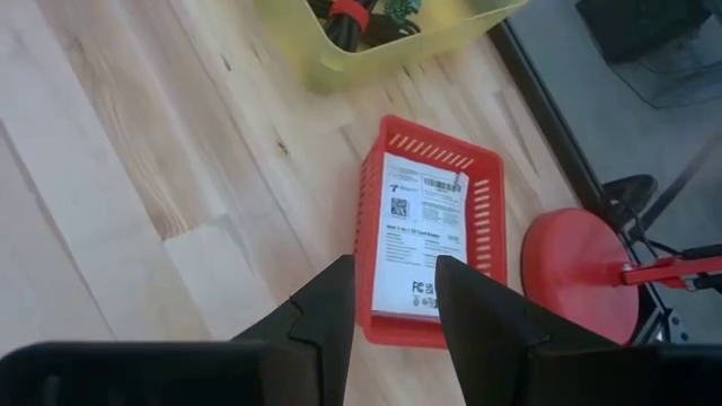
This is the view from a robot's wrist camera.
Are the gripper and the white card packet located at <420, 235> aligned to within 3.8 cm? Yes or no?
No.
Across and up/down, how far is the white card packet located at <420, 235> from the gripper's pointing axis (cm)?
Right 3.2 cm, then down 6.0 cm.
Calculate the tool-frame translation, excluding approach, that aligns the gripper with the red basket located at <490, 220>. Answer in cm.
Right 9.1 cm, then down 5.8 cm.
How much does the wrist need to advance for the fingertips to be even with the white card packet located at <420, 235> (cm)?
14.9 cm.
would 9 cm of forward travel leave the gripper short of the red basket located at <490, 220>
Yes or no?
Yes.
